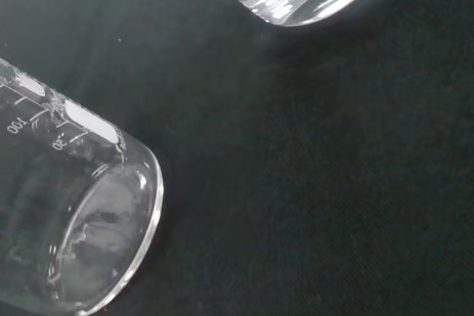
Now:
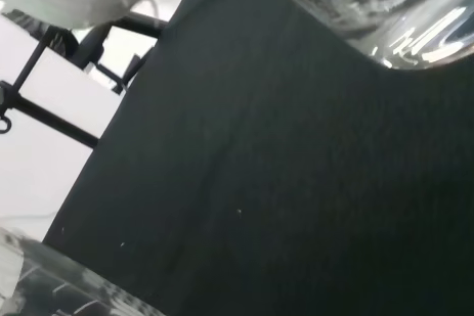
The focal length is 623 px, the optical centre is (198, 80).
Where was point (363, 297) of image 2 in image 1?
[201, 83]
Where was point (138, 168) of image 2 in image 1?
[32, 17]
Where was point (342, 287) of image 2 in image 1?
[188, 80]
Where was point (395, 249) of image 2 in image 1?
[224, 50]
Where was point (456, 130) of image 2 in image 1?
out of view
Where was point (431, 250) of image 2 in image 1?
[246, 47]
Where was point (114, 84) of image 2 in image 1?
out of view
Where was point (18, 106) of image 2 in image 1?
out of view
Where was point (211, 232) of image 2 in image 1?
[96, 58]
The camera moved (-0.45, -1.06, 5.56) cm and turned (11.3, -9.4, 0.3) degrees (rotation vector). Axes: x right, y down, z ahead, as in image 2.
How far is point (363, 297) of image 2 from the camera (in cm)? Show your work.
In image 1: (201, 83)
Lens distortion: small
Corrected for the turn = (201, 83) rotated by (-11.3, 9.4, -0.3) degrees = (306, 209)
Parallax in y = 209 - 297 = -88 px
Pixels from centre = 209 - 80 = 129 px
Depth = (focal length * move down - pixels from centre * move ahead) / parallax = (623 * (-1.06) - 129 * 5.56) / (-88) = (-660.38 - 717.24) / (-88) = -1377.62 / (-88) = 15.7 cm
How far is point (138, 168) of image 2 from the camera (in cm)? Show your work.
In image 1: (32, 17)
Lens distortion: small
Corrected for the turn = (32, 17) rotated by (-11.3, 9.4, -0.3) degrees = (138, 141)
Parallax in y = 141 - 168 = -27 px
Pixels from centre = 141 - 80 = 61 px
Depth = (focal length * move down - pixels from centre * move ahead) / parallax = (623 * (-1.06) - 61 * 5.56) / (-27) = (-660.38 - 339.16) / (-27) = -999.54 / (-27) = 37.0 cm
